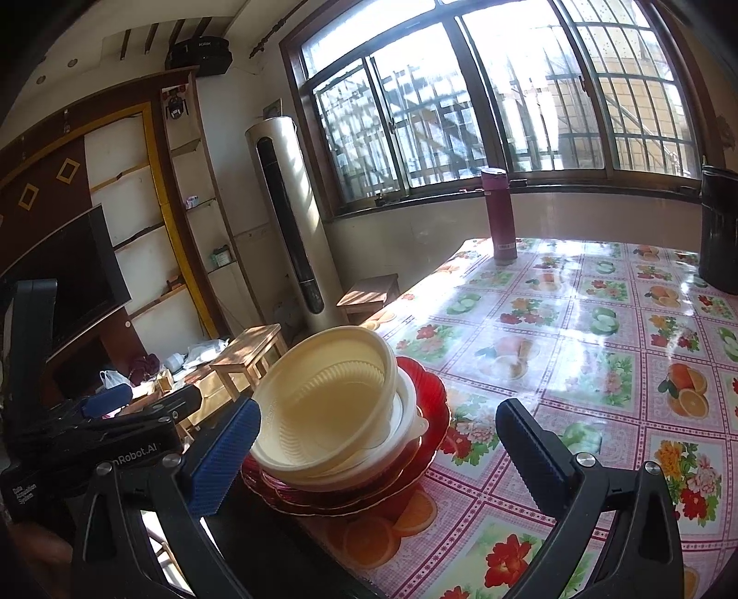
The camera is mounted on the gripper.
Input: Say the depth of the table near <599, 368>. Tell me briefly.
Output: Depth: 0.251 m.
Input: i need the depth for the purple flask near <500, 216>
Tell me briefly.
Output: Its depth is about 0.602 m.
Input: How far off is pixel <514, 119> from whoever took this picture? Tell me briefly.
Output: 1.109 m, roughly.
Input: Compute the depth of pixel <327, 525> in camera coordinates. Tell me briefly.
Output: It's about 0.188 m away.
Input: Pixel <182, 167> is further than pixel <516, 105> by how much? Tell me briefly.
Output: Roughly 0.386 m.
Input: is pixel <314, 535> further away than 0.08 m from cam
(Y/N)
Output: Y
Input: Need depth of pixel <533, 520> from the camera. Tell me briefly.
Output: It's 0.144 m away.
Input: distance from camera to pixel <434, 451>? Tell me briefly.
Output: Estimated at 0.191 m.
